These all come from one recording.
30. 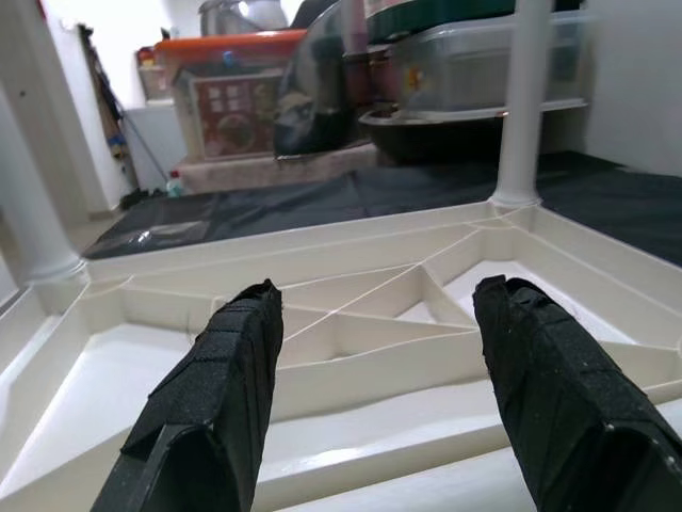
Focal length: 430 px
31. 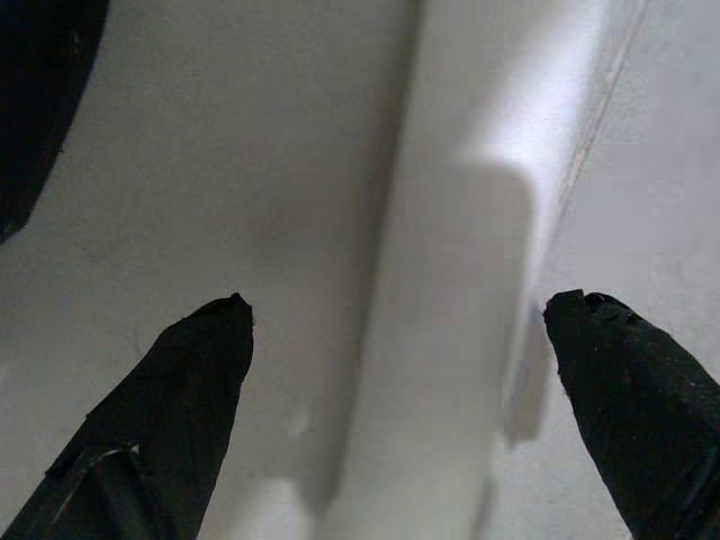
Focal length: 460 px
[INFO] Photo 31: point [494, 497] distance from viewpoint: 13 cm
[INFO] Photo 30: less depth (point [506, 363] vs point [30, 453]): point [506, 363]
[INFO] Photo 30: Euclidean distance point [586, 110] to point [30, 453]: 90 cm
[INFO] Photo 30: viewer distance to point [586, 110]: 78 cm
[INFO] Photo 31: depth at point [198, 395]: 7 cm
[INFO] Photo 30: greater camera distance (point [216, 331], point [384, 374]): point [384, 374]
